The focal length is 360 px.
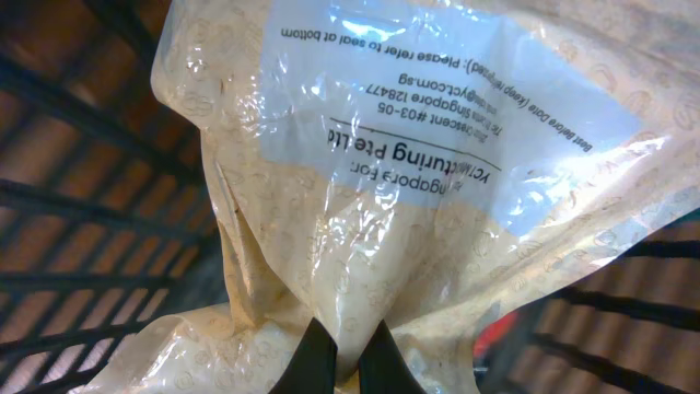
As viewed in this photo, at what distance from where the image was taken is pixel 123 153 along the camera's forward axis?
0.154 meters

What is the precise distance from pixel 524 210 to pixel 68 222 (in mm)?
178

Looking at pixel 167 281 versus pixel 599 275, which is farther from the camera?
pixel 167 281

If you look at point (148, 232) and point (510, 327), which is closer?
point (148, 232)

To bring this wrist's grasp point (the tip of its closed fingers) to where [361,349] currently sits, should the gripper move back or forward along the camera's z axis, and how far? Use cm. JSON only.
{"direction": "back", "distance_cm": 1.9}

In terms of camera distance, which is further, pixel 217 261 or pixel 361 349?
pixel 217 261

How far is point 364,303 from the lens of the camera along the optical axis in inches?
3.66

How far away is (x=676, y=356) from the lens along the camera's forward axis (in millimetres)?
152

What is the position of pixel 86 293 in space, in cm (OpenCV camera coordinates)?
(-13.6, 5.0, 18.2)

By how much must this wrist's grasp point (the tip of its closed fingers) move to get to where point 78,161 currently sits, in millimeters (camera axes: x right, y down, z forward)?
(-105, -48, 42)

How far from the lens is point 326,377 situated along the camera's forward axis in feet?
0.199

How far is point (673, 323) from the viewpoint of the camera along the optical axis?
0.528 ft

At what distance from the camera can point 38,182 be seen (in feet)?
0.422

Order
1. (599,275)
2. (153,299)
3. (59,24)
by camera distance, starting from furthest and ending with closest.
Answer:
(153,299) → (599,275) → (59,24)

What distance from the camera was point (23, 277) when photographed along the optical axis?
0.475 ft

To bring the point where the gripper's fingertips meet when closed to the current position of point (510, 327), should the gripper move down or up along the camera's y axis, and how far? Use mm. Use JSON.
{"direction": "down", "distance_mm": 57}

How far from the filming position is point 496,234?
0.367 ft

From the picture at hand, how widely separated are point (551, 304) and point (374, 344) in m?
0.221

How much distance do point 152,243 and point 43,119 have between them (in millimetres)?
104

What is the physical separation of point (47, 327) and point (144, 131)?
0.109m

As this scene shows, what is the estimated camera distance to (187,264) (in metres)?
0.252

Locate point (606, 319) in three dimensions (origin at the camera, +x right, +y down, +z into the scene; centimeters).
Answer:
(14.2, 6.7, 19.5)

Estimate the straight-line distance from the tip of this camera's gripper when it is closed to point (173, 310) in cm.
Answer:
21.4

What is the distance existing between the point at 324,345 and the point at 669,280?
0.193m

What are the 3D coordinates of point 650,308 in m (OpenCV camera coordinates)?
(0.149, 0.055, 0.175)

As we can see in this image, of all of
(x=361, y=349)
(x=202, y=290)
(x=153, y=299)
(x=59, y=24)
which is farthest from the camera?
(x=202, y=290)

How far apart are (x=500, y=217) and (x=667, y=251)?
142 mm
